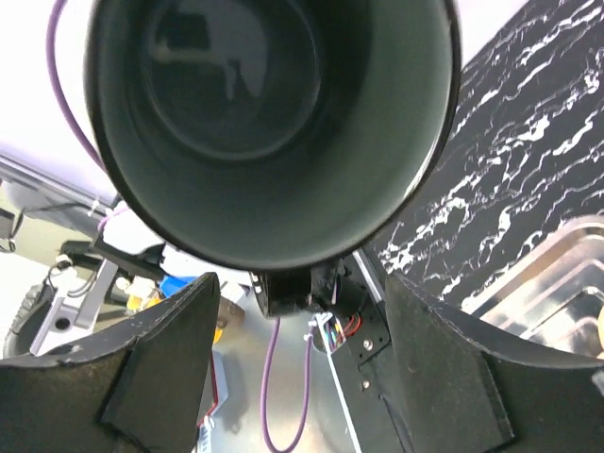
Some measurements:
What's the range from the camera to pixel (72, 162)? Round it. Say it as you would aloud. Sixty-seven centimetres
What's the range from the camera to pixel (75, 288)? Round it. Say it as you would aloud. Seventy-two centimetres
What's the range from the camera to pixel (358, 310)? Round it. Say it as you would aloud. Fifty-seven centimetres
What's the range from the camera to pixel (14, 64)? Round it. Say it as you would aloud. Fifty-seven centimetres
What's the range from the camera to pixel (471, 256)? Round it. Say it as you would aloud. Forty-nine centimetres
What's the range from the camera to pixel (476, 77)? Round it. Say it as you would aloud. Sixty-three centimetres
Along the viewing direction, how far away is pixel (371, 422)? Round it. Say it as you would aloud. Forty-eight centimetres
